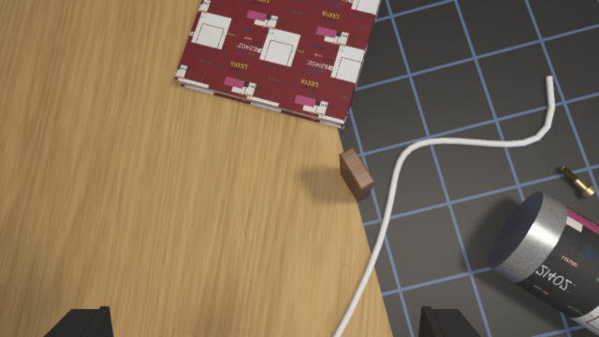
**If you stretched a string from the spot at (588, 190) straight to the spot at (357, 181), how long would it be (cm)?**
16 centimeters.

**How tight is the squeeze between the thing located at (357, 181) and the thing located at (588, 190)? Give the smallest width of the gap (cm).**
12 centimeters.

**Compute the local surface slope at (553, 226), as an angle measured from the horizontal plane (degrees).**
15 deg.

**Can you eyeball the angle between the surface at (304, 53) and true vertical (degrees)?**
90 deg.

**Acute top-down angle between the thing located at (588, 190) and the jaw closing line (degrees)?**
48 deg.

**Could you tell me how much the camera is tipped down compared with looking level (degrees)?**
78 deg.

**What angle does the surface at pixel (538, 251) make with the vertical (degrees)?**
70 deg.

